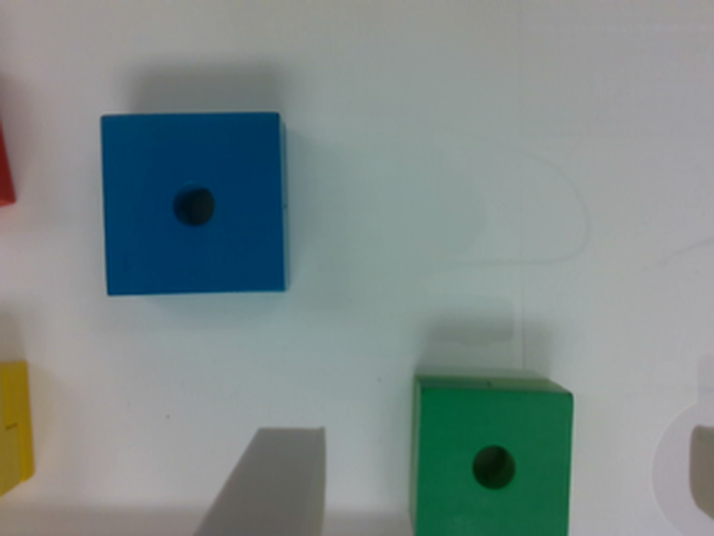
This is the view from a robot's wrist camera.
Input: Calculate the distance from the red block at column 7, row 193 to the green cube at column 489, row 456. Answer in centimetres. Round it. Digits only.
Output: 23
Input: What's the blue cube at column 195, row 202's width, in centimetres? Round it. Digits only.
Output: 7
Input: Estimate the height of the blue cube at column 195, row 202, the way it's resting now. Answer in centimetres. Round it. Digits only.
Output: 3
